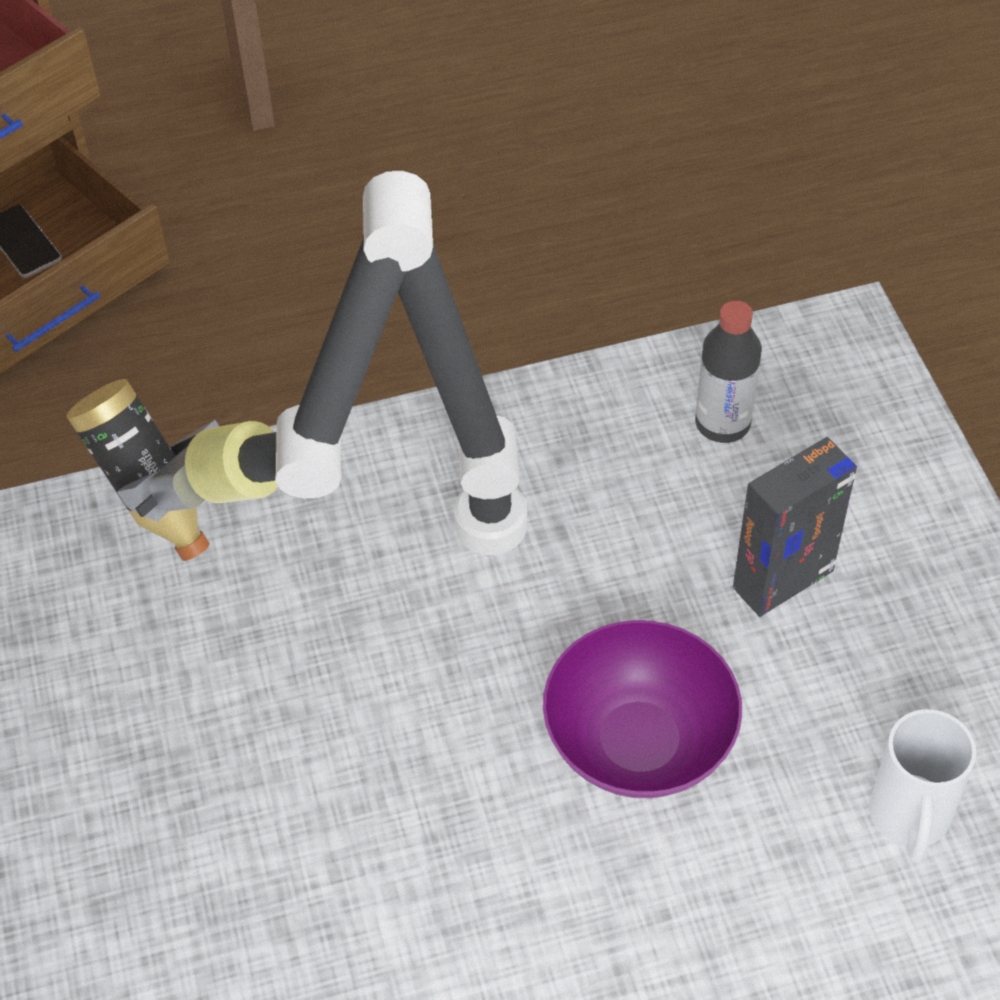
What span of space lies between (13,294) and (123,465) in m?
1.353

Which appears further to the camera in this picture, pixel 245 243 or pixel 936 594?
pixel 245 243

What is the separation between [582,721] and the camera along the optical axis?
167.6 cm

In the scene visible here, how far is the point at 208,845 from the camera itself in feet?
5.328

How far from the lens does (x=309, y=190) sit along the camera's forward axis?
3.260 metres

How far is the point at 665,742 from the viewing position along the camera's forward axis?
1.669m

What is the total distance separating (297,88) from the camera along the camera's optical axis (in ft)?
11.191

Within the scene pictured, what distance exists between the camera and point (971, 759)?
153.1cm

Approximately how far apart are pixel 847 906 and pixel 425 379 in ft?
5.180

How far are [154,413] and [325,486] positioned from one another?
1.502 metres

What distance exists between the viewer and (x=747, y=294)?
3101 mm

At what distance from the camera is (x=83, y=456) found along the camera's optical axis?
293.2 cm

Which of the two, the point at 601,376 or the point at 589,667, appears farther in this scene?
the point at 601,376

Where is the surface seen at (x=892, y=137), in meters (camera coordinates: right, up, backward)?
(0.688, 0.635, -3.308)

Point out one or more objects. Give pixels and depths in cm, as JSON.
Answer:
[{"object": "box", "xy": [793, 525], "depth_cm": 164.7}]

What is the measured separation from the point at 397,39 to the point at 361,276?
2126 millimetres

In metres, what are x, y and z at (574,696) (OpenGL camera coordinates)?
(0.066, -0.175, -1.677)

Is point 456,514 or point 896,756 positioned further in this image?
point 456,514
